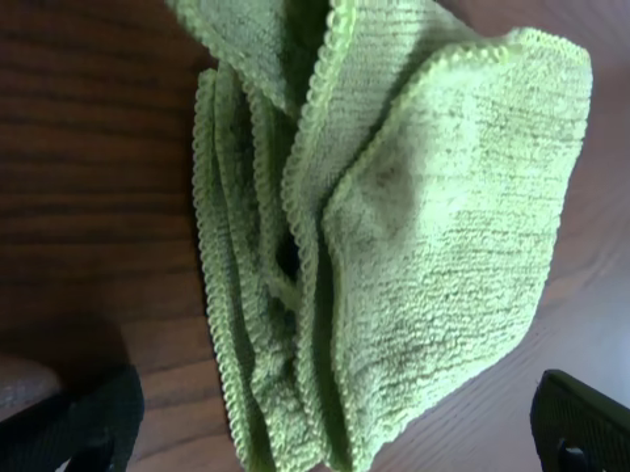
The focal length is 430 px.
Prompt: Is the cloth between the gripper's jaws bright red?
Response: No, the cloth is pale green.

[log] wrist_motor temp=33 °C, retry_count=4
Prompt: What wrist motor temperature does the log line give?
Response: 33 °C

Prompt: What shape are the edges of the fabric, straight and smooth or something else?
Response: Wavy, with small scalloped stitches

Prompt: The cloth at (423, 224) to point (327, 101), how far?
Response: around 5.1 centimetres

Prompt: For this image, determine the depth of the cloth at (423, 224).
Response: around 11.7 centimetres

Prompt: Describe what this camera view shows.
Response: A pale green, ribbed cloth lies folded and bunched up on a brown wooden surface. Dark gripper tips show at the lower left and lower right edges of the view. A blurry, rounded skin-toned thing is partly visible at the lower left.

